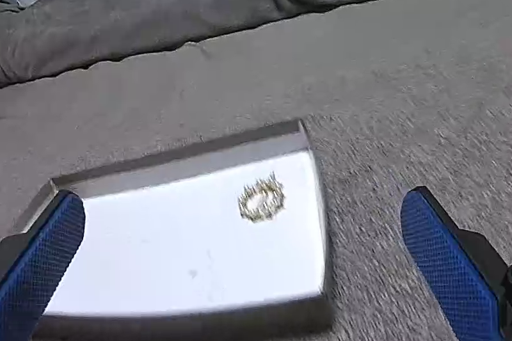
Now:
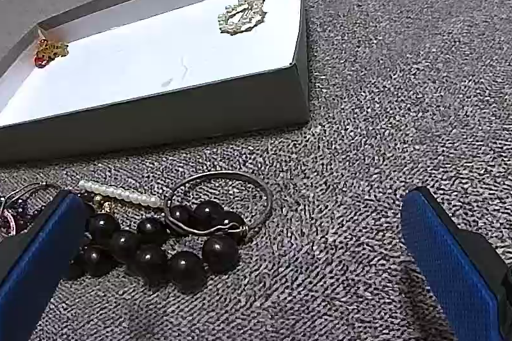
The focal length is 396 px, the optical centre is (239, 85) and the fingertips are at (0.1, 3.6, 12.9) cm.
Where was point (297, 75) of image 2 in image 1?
[323, 293]
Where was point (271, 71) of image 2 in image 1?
[300, 299]
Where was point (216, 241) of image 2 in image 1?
out of view
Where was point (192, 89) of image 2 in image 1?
[228, 311]
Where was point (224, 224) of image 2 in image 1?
out of view
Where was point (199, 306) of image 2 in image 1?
out of view
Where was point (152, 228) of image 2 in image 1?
out of view
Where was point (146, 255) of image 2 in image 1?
out of view
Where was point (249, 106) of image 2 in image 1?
[279, 317]
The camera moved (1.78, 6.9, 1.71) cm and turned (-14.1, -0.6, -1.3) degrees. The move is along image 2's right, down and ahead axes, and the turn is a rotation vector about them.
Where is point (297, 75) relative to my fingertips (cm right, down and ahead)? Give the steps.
Same point in image 1: (323, 293)
Lens distortion: too large to triangulate
Depth ≈ 18.5 cm
Right of the camera = (x - centre x) × depth / focal length = (297 - 239) × 18.5 / 396 = 2.7 cm
Down from the camera = (y - centre y) × depth / focal length = (75 - 85) × 18.5 / 396 = -0.5 cm
Offset = (right, down, depth) - fingertips = (2.7, -0.5, 18.5) - (0.1, 3.6, 12.9) = (2.6, -4.1, 5.6) cm
Would closing now pinch that exact spot? no
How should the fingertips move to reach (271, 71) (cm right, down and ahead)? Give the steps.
Same point in image 1: (300, 299)
Lens distortion: too large to triangulate
Depth ≈ 18.4 cm
Right of the camera = (x - centre x) × depth / focal length = (271 - 239) × 18.4 / 396 = 1.5 cm
Down from the camera = (y - centre y) × depth / focal length = (71 - 85) × 18.4 / 396 = -0.7 cm
Offset = (right, down, depth) - fingertips = (1.5, -0.7, 18.4) - (0.1, 3.6, 12.9) = (1.4, -4.3, 5.5) cm
Would closing now pinch that exact spot? no
